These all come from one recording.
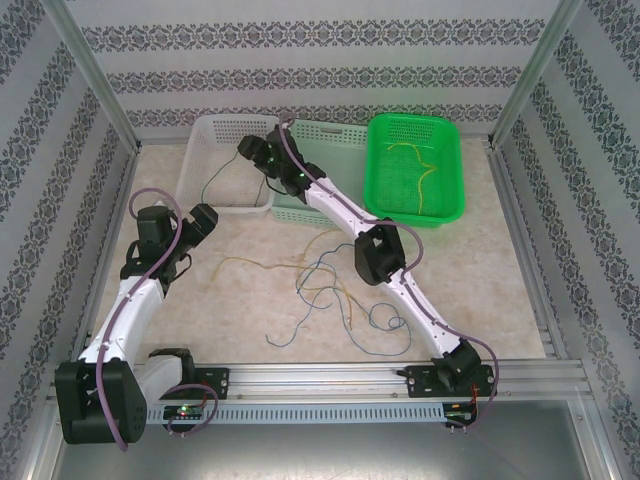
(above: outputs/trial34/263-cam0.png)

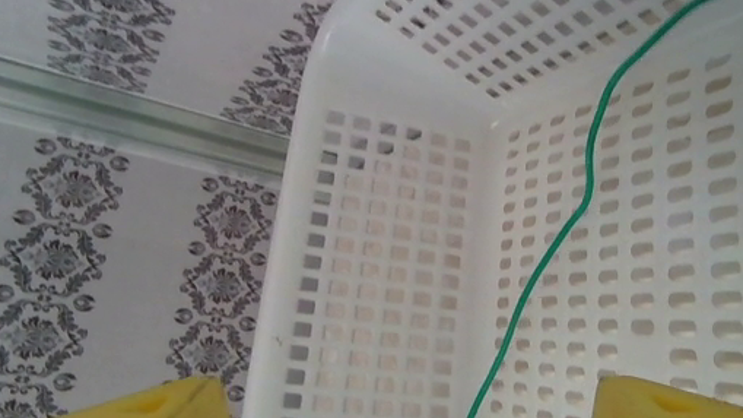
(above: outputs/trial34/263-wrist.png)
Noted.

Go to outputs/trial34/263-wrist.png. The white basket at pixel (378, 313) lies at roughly 10.9 in from the camera.
